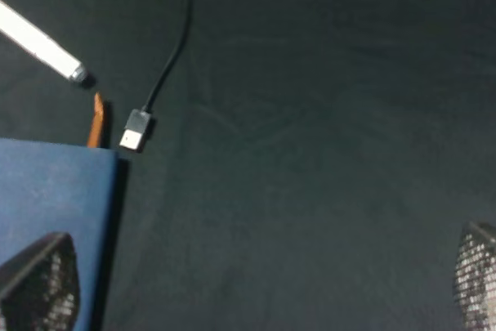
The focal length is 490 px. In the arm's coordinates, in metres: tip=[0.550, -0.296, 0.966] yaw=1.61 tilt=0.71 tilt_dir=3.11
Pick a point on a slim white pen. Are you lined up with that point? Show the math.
Slim white pen: pixel (32, 40)
Spot straight below the gripper: (236, 287)
Error right in the picture ~ -0.151 m
Error up in the picture ~ 0.174 m
Picture right, in the arm's axes = (cos(yaw), sin(yaw)) = (cos(1.61), sin(1.61)) = (-0.039, 0.999)
Picture up, in the arm's axes = (-sin(yaw), cos(yaw)) = (-0.999, -0.039)
Move = error right * picture right + error up * picture up = -0.151 * (-0.039, 0.999) + 0.174 * (-0.999, -0.039) = (-0.168, -0.158) m
New position = tip + move = (0.550, -0.296) + (-0.168, -0.158) = (0.382, -0.454) m
Length of the move = sqrt((-0.168)**2 + (-0.158)**2) = 0.231 m
Lined up (within 0.02 m)? 0.231 >= 0.02, so no
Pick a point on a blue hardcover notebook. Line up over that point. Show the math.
Blue hardcover notebook: pixel (48, 193)
Spot straight below the gripper: (236, 287)
Error right in the picture ~ -0.119 m
Error up in the picture ~ 0.057 m
Picture right, in the arm's axes = (cos(yaw), sin(yaw)) = (cos(1.61), sin(1.61)) = (-0.039, 0.999)
Picture up, in the arm's axes = (-sin(yaw), cos(yaw)) = (-0.999, -0.039)
Move = error right * picture right + error up * picture up = -0.119 * (-0.039, 0.999) + 0.057 * (-0.999, -0.039) = (-0.052, -0.121) m
New position = tip + move = (0.550, -0.296) + (-0.052, -0.121) = (0.498, -0.417) m
Length of the move = sqrt((-0.052)**2 + (-0.121)**2) = 0.132 m
Lined up already (within 0.02 m)? 0.132 >= 0.02, so no
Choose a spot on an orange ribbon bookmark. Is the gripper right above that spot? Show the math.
Orange ribbon bookmark: pixel (96, 121)
Spot straight below the gripper: (236, 287)
Error right in the picture ~ -0.101 m
Error up in the picture ~ 0.113 m
Picture right, in the arm's axes = (cos(yaw), sin(yaw)) = (cos(1.61), sin(1.61)) = (-0.039, 0.999)
Picture up, in the arm's axes = (-sin(yaw), cos(yaw)) = (-0.999, -0.039)
Move = error right * picture right + error up * picture up = -0.101 * (-0.039, 0.999) + 0.113 * (-0.999, -0.039) = (-0.109, -0.105) m
New position = tip + move = (0.550, -0.296) + (-0.109, -0.105) = (0.441, -0.401) m
Length of the move = sqrt((-0.109)**2 + (-0.105)**2) = 0.151 m
Lined up (within 0.02 m)? 0.151 >= 0.02, so no
